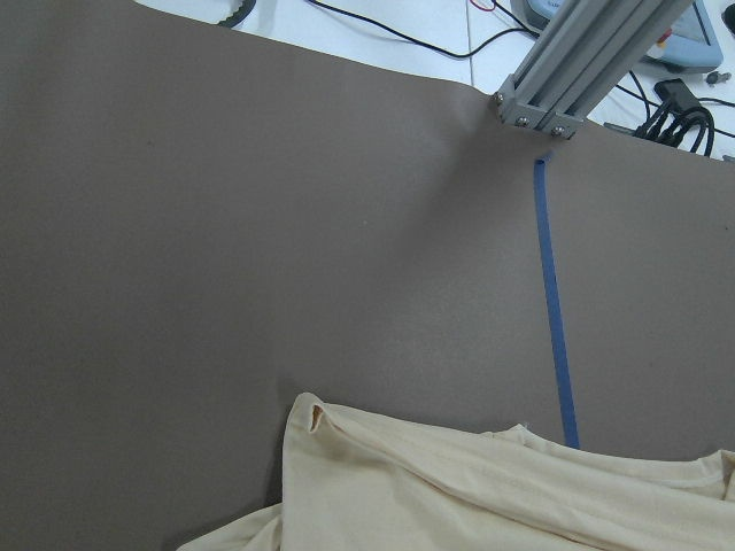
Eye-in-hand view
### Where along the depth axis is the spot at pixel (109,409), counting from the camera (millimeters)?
About 258 millimeters.

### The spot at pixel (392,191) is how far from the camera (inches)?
Somewhere near 14.4 inches.

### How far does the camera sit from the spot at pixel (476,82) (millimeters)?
Around 596 millimeters.

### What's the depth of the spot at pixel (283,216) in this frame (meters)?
0.332 meters or so.

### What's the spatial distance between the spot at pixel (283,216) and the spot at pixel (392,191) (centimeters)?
I'd say 8.0 centimeters.

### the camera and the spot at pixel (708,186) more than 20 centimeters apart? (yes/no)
Yes

